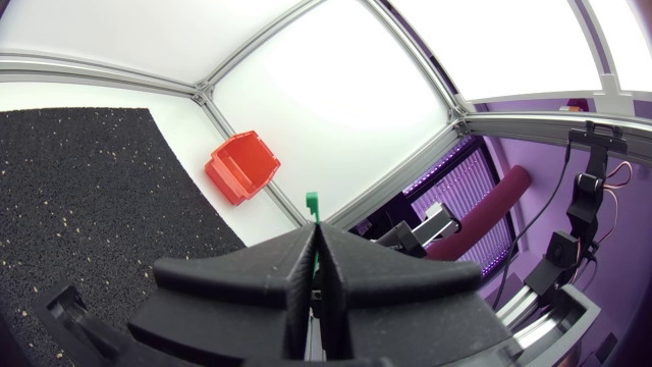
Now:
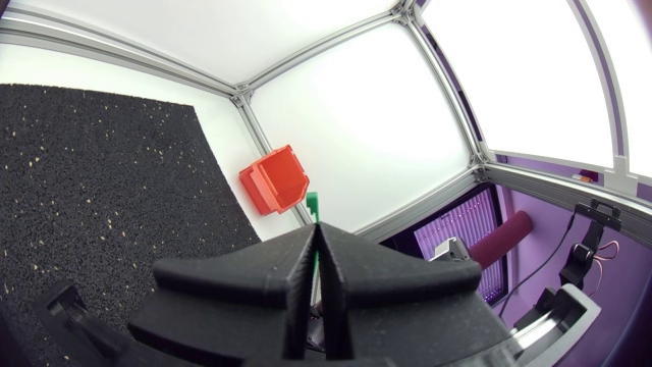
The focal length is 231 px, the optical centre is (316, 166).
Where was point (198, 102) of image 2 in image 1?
[156, 105]
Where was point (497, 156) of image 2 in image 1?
[476, 106]
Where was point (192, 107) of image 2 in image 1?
[146, 109]
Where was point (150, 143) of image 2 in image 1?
[103, 146]
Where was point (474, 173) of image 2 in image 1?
[455, 128]
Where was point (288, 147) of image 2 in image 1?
[253, 133]
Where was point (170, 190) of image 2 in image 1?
[124, 187]
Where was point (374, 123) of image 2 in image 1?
[339, 94]
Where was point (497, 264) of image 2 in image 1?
[502, 221]
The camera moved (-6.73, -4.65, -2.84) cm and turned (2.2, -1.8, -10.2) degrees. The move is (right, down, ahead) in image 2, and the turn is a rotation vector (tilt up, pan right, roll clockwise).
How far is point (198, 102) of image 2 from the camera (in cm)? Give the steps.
Same point in image 1: (156, 105)
Lens distortion: too large to triangulate
Estimated depth ~ 54.5 cm
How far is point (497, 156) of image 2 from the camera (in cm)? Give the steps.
Same point in image 1: (476, 106)
Lens distortion: too large to triangulate
Estimated depth ~ 69.1 cm
